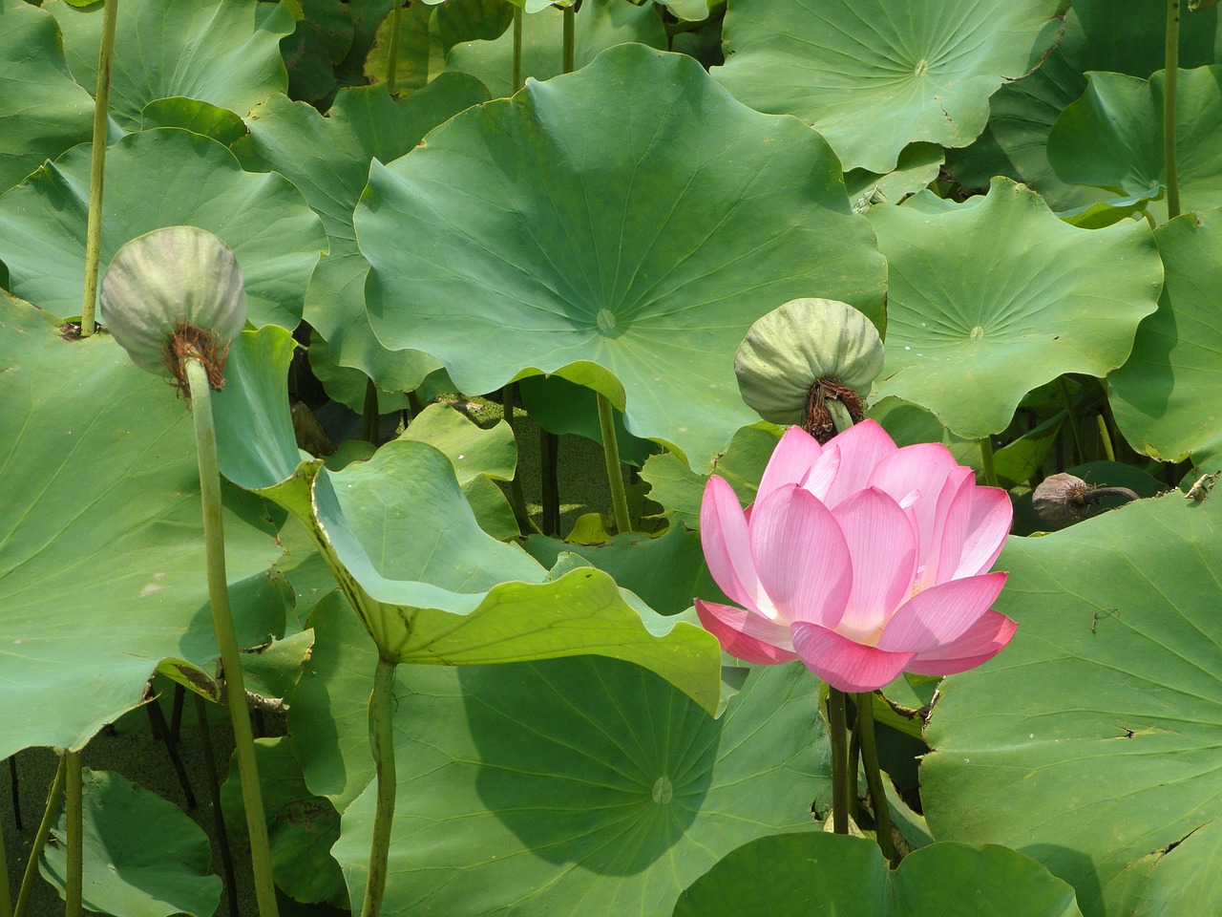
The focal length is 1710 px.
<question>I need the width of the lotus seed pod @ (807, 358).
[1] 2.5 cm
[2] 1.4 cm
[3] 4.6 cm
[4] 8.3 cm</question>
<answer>4</answer>
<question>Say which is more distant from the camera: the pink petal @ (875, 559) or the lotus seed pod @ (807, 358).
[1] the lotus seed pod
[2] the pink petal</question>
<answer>1</answer>
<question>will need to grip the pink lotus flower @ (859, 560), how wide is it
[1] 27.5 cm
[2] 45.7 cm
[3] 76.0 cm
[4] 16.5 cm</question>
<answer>4</answer>
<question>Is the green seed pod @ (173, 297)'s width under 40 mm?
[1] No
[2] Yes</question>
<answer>1</answer>
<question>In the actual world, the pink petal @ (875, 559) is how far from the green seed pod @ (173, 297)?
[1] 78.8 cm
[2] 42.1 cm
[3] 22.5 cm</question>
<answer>2</answer>
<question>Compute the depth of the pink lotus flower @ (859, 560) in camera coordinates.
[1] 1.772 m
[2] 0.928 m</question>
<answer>2</answer>
